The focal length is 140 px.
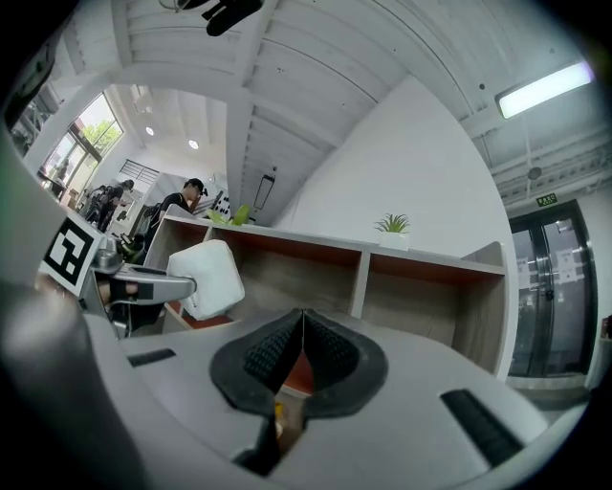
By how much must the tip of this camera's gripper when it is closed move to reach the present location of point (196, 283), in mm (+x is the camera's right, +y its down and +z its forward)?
(-140, 7, 55)

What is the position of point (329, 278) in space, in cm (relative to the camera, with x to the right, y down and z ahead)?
(5.2, 8.8, 31.1)

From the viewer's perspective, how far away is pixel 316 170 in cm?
189.8

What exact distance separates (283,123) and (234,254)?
180.6 cm

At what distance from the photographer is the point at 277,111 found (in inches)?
44.76

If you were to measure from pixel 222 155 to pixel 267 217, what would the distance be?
7.092ft

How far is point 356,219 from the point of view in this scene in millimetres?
755

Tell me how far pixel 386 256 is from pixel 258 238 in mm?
222

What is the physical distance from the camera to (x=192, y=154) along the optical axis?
3.29m

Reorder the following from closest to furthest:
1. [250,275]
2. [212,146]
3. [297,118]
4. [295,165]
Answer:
[250,275] → [297,118] → [295,165] → [212,146]

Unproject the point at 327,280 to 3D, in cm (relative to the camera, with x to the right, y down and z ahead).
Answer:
(4.7, 9.2, 31.1)

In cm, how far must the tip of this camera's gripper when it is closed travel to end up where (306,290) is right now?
21.7

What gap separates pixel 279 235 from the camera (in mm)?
228

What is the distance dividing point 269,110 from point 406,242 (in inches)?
76.68

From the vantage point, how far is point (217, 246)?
0.644 feet

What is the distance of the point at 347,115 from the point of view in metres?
1.19

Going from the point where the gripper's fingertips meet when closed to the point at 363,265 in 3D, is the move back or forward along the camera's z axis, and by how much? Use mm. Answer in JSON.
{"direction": "forward", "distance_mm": 74}

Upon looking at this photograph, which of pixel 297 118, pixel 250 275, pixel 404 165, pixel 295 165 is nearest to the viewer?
pixel 250 275

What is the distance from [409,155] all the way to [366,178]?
0.958ft

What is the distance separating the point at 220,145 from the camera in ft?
9.75

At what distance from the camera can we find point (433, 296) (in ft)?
0.76

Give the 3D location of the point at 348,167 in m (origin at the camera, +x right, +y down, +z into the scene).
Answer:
(0.342, -0.583, 1.068)

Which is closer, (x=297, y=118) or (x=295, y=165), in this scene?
(x=297, y=118)

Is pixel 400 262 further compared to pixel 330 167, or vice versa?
pixel 330 167

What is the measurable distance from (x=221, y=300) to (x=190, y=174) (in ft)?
19.71

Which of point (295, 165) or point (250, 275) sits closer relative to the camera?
point (250, 275)

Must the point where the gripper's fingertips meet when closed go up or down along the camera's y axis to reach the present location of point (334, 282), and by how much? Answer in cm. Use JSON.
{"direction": "down", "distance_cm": 4.2}
